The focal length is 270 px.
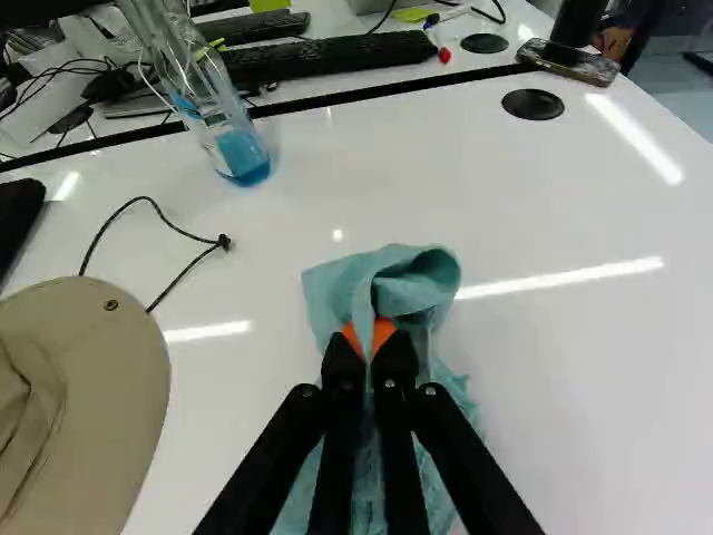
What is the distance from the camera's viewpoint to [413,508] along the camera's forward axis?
0.265 ft

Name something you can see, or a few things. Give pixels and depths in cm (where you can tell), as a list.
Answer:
- phone (568, 61): 44.3 cm
- white table (579, 223): 28.9 cm
- round black cap (534, 103): 40.7 cm
- black keyboard (329, 57): 47.8 cm
- green towel (396, 280)

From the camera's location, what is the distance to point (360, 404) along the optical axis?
12.1cm

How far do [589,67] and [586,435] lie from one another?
56.5 cm

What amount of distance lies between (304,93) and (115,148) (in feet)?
1.09

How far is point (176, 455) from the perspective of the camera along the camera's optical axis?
0.667ft

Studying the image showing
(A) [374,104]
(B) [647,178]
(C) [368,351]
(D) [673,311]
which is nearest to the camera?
(C) [368,351]

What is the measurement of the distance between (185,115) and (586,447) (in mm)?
482

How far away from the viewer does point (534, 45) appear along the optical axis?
472mm

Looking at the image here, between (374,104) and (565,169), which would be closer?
(565,169)

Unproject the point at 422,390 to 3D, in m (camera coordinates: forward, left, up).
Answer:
(0.128, -0.027, -0.055)

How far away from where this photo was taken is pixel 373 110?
431mm

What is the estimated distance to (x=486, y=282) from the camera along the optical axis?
0.859 ft

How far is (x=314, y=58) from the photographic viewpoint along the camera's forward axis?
0.48 metres

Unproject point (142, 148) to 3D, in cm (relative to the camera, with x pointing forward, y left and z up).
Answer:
(42.8, 36.9, 21.0)

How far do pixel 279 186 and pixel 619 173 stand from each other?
43.2cm

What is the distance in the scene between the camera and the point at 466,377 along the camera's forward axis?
217 millimetres

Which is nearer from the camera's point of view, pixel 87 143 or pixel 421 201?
pixel 421 201
